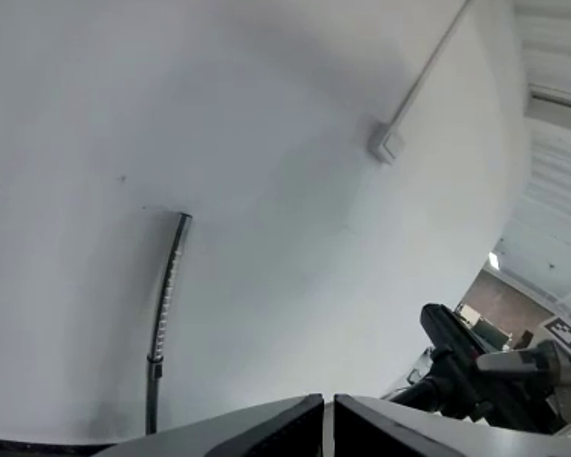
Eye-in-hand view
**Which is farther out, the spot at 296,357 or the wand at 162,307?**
Farther: the spot at 296,357

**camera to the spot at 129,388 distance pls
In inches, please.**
20.3 inches, roughly.

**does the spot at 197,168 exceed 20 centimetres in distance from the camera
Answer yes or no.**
yes

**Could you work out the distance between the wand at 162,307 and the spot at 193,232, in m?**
Roughly 0.190 metres in a straight line.

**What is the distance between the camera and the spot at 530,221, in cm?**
Close to 201.9 centimetres.

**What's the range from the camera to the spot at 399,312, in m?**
It's 1.107 metres away.

